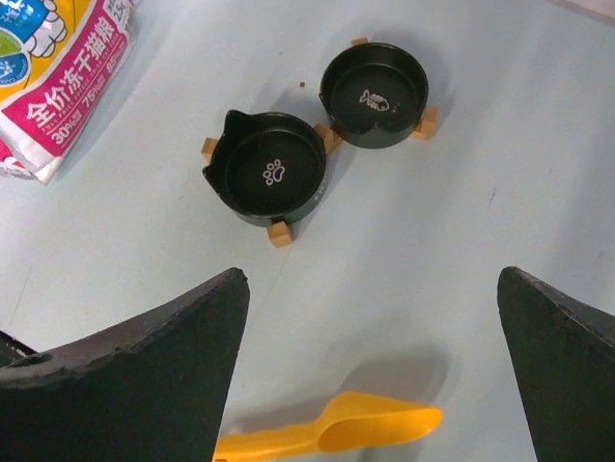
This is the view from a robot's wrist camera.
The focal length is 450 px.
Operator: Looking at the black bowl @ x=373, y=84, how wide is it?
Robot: Approx. 12.8cm.
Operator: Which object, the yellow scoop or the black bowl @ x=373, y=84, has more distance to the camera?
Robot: The black bowl.
